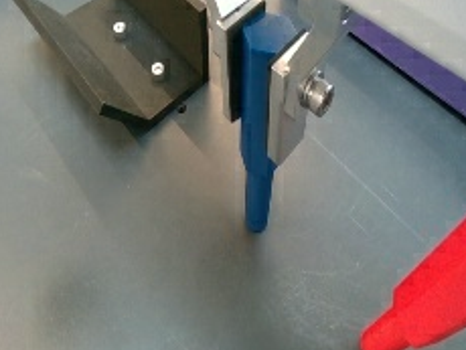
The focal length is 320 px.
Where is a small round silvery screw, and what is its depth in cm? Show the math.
Pixel: (317, 96)
Endpoints: (304, 82), (329, 104)
Apparent span = sqrt((329 - 304)^2 + (104 - 82)^2) = 33 px
Physical span ≈ 1.1 cm
Depth = focal length * physical span / apparent span = 320 * 1.1 / 33 = 10.7 cm
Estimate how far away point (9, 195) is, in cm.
20.1
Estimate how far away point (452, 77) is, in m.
0.238
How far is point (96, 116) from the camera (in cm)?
23.1
